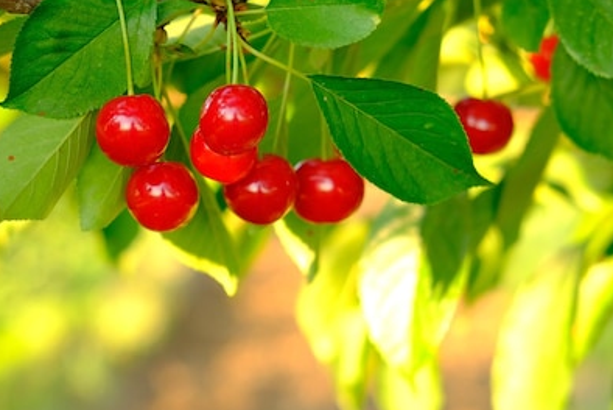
<question>is the dark red cherry near <162, 195> thinner than 30mm across
Yes or no?</question>
<answer>Yes</answer>
<question>What's the actual width across the red cherry near <133, 130>?</question>
<answer>~20mm</answer>
